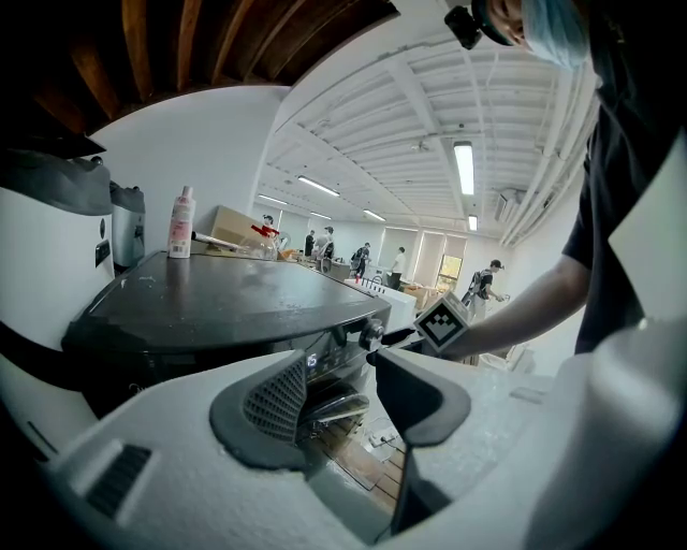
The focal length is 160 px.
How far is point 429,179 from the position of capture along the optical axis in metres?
2.63

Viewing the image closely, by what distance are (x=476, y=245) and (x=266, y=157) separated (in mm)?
5700

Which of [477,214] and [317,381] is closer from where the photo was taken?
[317,381]

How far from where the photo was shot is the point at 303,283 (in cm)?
45.0

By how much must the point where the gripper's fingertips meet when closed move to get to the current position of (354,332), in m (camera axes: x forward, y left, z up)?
(0.191, -0.011, -0.061)

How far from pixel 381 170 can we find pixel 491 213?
271.8 cm

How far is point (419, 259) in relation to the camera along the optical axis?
14.376 ft

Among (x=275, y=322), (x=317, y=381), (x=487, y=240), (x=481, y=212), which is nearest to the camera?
(x=275, y=322)

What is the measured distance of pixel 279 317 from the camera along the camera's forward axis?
230 mm

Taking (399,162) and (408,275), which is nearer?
(399,162)

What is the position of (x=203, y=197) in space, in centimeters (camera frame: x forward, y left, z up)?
(101.3, 116.4, 62.3)

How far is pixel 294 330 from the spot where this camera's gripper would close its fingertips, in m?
0.12

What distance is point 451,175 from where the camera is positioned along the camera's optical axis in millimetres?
1997

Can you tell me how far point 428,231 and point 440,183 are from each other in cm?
186.4

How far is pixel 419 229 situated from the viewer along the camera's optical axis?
435.2cm

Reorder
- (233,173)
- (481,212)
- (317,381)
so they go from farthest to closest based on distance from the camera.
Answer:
(481,212), (233,173), (317,381)

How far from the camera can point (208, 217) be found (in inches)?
43.30

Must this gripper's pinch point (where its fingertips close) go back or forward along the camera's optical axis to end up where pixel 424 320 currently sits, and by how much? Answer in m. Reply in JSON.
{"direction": "forward", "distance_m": 0.135}

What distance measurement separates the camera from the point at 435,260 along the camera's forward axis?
418.5 cm

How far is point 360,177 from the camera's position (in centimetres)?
309.6

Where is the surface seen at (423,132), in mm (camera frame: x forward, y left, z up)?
(1546, -984, 1763)

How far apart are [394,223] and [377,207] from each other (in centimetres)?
72.6

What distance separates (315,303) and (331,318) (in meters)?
0.06

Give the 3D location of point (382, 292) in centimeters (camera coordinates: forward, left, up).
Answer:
(309.7, -73.0, -38.7)

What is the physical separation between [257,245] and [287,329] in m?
0.82

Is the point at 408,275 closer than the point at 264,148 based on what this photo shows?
No

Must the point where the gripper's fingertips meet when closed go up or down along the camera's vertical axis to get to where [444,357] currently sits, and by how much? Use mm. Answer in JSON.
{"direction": "down", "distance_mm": 92}
